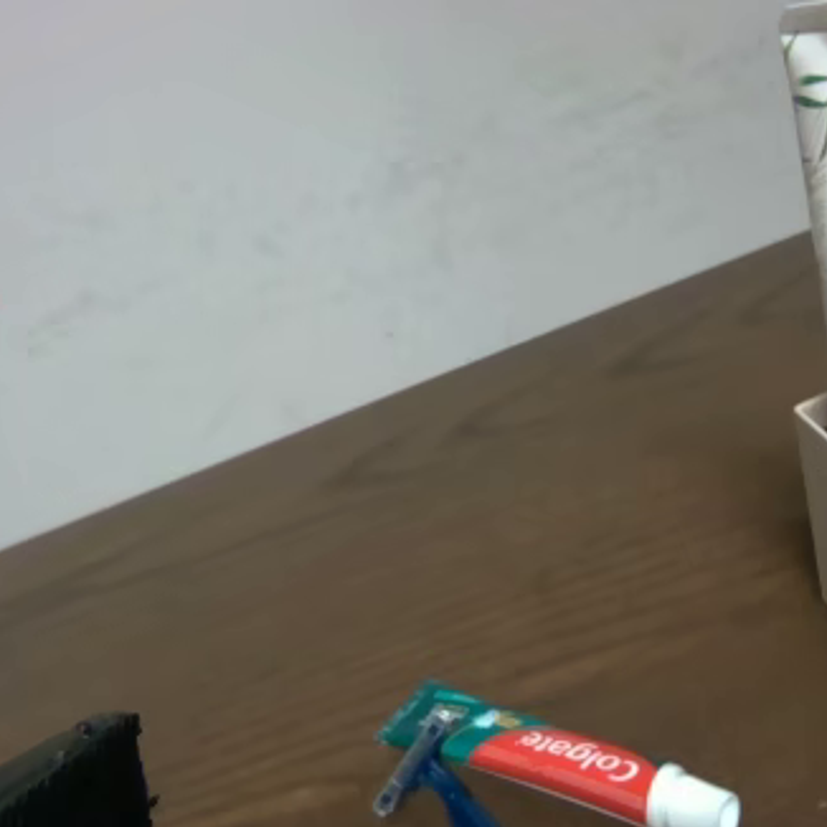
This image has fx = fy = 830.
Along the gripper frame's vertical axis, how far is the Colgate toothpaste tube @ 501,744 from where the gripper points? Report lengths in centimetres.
Down by 14.9 cm
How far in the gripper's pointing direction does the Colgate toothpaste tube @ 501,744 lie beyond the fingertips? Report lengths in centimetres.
Around 14.8 cm
